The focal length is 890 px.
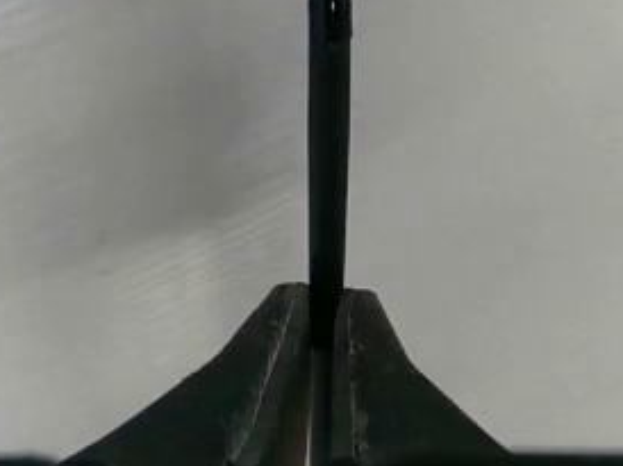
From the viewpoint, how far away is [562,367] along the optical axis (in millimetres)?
252

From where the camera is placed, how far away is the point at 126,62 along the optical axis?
7.88 inches

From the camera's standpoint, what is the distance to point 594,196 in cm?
23.8

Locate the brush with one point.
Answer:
(330,30)

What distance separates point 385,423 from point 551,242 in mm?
163

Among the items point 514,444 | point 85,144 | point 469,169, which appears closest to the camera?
point 85,144

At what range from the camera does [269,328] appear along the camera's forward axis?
4.84 inches

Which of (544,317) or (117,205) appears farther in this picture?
(544,317)

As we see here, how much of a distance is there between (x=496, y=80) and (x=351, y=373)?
0.456 feet

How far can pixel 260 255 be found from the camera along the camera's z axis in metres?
0.221

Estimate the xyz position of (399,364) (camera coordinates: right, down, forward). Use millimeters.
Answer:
(11, 16, 107)

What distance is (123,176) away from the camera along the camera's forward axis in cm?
20.7

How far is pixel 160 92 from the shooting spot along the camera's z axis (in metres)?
0.204

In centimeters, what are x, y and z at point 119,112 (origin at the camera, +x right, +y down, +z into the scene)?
(-4.3, -2.7, 20.3)

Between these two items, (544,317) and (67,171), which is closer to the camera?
(67,171)

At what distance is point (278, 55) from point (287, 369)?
0.111 m

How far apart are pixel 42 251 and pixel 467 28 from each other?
11.4 centimetres

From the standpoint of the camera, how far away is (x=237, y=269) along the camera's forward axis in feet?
0.723
